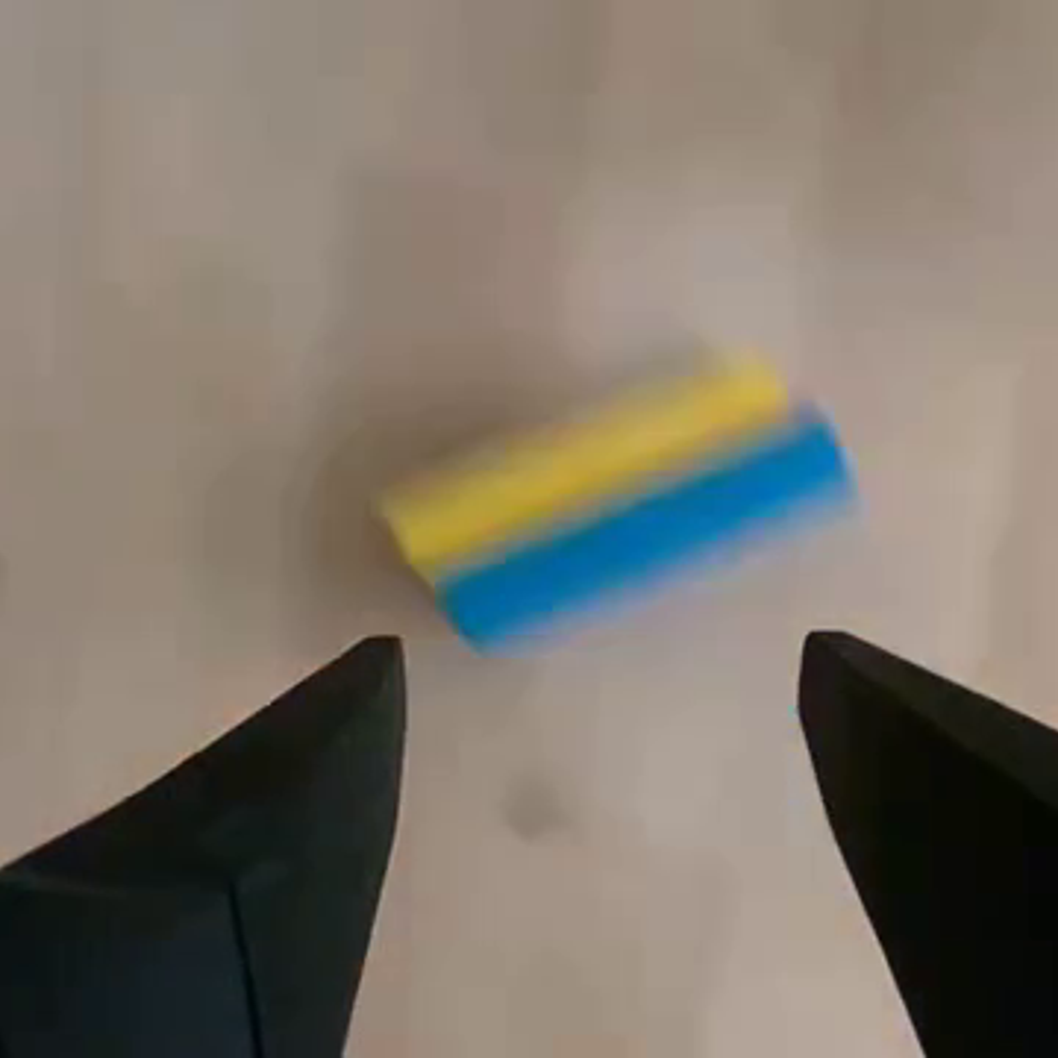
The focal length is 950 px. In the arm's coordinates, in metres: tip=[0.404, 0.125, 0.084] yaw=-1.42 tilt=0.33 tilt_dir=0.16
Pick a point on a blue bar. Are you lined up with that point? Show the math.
Blue bar: pixel (618, 548)
Where the gripper would land: (559, 625)
Error right in the image ~ 0.010 m
Error up in the image ~ 0.014 m
Image right, in the arm's axes = (cos(yaw), sin(yaw)) = (cos(-1.42), sin(-1.42)) = (0.150, -0.989)
Image up, in the arm's axes = (-sin(yaw), cos(yaw)) = (0.989, 0.150)
Move = error right * image right + error up * image up = 0.010 * (0.150, -0.989) + 0.014 * (0.989, 0.150) = (0.015, -0.008) m
New position = tip + move = (0.404, 0.125) + (0.015, -0.008) = (0.419, 0.117) m
Length of the move = sqrt(0.015**2 + (-0.008)**2) = 0.017 m
Lined up (within 0.02 m)? 0.017 < 0.02, so yes
